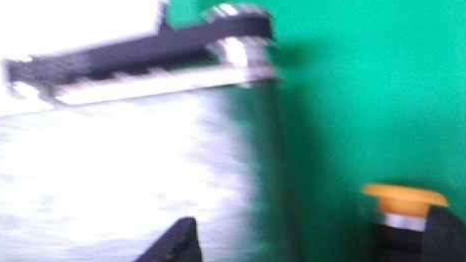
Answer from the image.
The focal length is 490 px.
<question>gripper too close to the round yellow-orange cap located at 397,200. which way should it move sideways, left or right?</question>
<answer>Left</answer>
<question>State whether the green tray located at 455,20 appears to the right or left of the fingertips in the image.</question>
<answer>Right</answer>
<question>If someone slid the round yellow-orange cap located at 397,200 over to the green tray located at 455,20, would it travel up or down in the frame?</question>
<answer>Up</answer>
